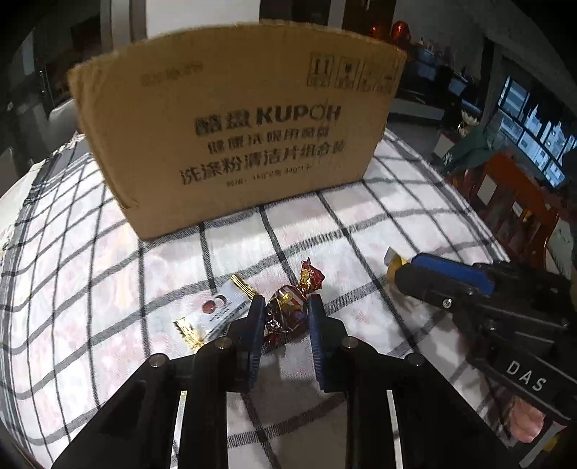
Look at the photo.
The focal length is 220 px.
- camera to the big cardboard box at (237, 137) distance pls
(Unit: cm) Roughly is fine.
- 13 centimeters
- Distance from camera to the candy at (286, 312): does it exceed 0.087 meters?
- yes
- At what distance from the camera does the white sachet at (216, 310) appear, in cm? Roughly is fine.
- 13 centimeters
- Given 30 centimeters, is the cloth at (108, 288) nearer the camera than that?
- yes
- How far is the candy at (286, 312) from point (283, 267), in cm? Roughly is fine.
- 5 centimeters
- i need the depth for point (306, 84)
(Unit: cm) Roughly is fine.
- 11 centimeters
